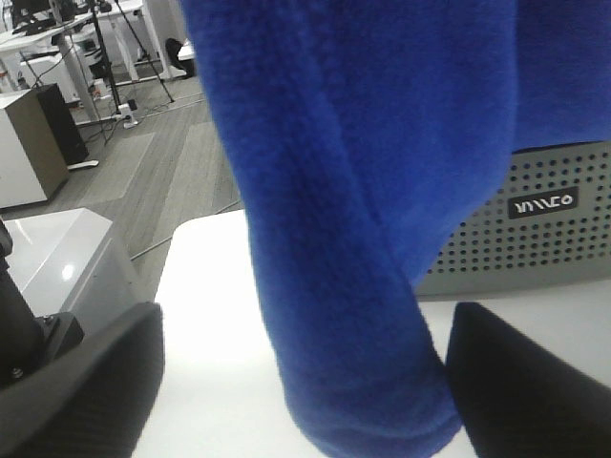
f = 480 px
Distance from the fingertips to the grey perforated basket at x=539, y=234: 355 millimeters.
